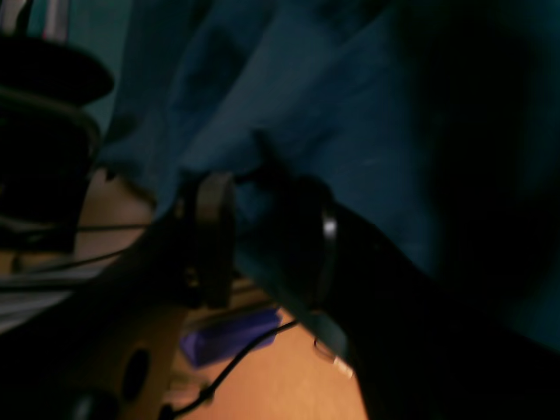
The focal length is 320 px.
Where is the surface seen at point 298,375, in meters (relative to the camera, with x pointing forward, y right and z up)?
(1.012, 0.059, -0.525)

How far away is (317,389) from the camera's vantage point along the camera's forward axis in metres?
0.972

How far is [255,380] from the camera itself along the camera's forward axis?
112.1cm

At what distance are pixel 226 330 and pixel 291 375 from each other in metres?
0.788

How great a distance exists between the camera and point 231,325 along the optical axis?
35.9 cm

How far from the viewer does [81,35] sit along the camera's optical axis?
37.5cm

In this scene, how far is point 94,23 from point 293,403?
1.096 m

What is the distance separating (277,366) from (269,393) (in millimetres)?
107

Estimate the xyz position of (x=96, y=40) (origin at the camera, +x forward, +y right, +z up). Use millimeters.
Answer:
(345, -205, 189)

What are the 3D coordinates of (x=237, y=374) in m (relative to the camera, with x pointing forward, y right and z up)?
(1.178, -0.160, -0.610)

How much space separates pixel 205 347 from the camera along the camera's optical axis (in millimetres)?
335

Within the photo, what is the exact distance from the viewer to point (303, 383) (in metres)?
1.002

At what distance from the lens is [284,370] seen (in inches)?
41.27

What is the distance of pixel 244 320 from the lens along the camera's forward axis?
0.372 m

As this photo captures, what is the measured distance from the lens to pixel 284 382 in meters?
1.046
